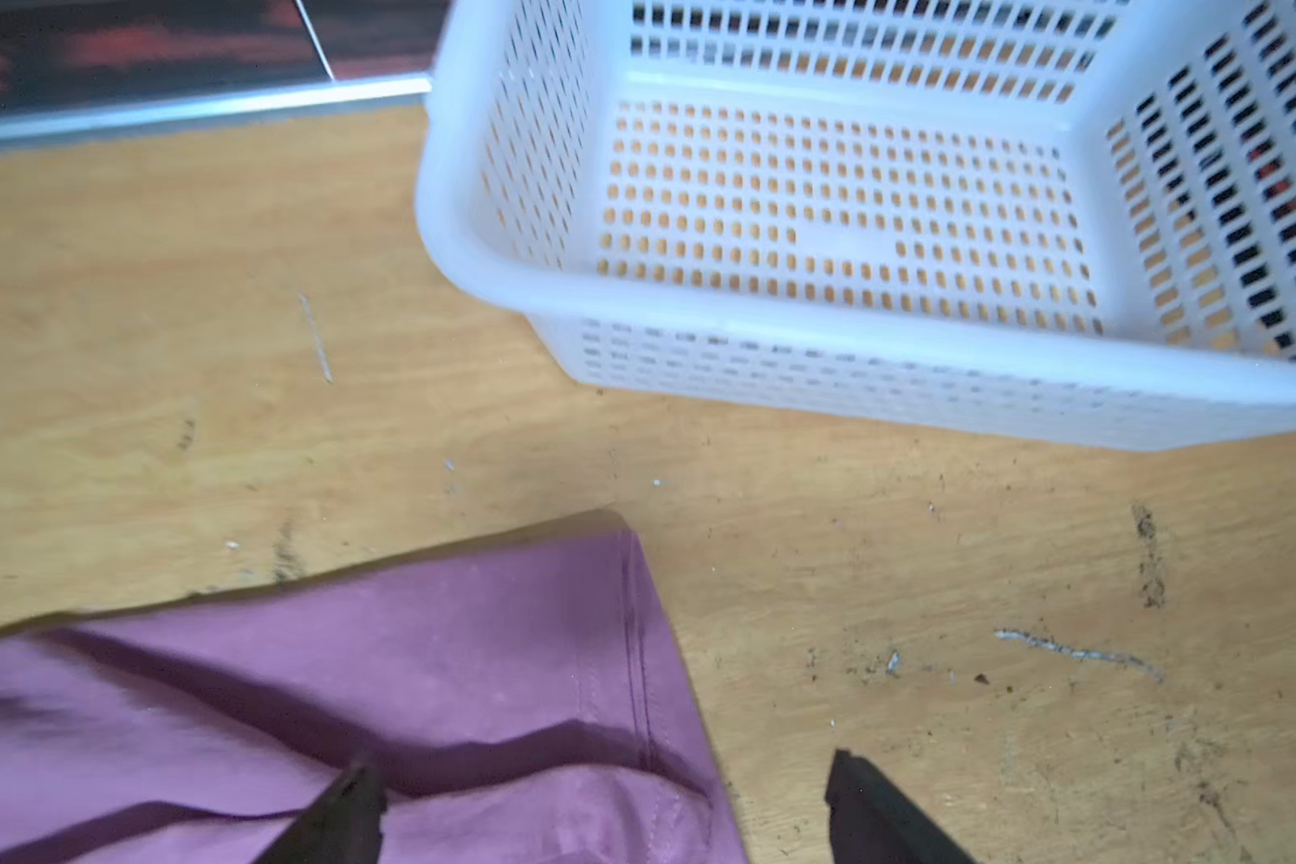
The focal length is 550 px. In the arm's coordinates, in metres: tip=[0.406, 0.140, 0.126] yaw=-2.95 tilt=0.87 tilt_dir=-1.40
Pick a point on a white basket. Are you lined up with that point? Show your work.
White basket: at (909, 211)
Spot straight below the gripper: (584, 761)
Error right in the image ~ 0.172 m
Error up in the image ~ 0.250 m
Image right, in the arm's axes = (cos(yaw), sin(yaw)) = (cos(-2.95), sin(-2.95)) = (-0.982, -0.190)
Image up, in the arm's axes = (-sin(yaw), cos(yaw)) = (0.190, -0.982)
Move = error right * image right + error up * image up = 0.172 * (-0.982, -0.190) + 0.250 * (0.190, -0.982) = (-0.121, -0.278) m
Target = tip + move = (0.406, 0.140) + (-0.121, -0.278) = (0.285, -0.138) m
Distance to move = sqrt((-0.121)**2 + (-0.278)**2) = 0.303 m
Lined up (within 0.02 m)? 0.303 >= 0.02, so no
